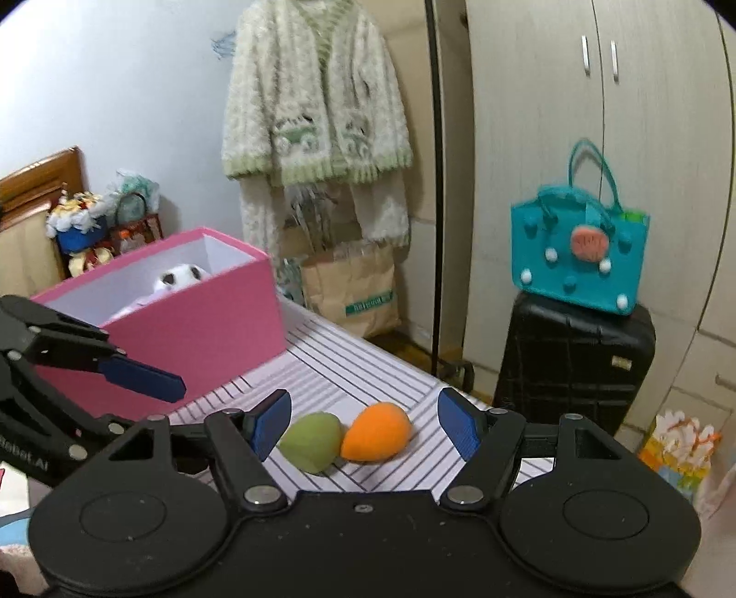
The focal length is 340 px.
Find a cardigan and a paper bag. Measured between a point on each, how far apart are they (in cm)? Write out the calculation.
Cardigan: at (318, 92), depth ≈ 77.1 cm
Paper bag: at (354, 294), depth ≈ 108.8 cm
Gap in the image plane ≈ 53.9 cm
Depth gap = 108.8 - 77.1 = 31.7 cm
Total distance = √(gap in the image plane² + depth gap²) = √(53.9² + 31.7²) = 62.5 cm
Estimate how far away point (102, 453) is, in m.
0.062
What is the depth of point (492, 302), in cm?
94.5
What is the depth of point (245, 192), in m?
0.865
